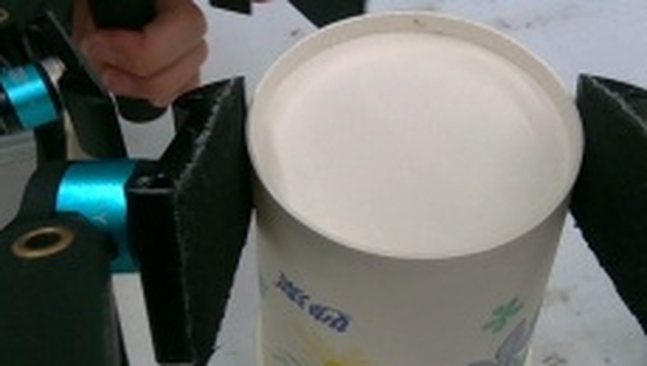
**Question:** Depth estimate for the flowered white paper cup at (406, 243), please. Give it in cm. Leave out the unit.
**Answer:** 8.0

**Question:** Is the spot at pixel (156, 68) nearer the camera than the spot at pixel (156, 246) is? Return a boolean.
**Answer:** false

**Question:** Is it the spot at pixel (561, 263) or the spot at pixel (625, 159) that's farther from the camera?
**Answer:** spot at pixel (561, 263)

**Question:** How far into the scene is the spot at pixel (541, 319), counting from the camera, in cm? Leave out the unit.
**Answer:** 25.2

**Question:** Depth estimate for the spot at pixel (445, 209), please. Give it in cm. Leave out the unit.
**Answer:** 8.2

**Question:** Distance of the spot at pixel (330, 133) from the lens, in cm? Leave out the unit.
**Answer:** 8.9

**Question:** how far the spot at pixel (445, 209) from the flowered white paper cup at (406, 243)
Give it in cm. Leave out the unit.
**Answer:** 0.8

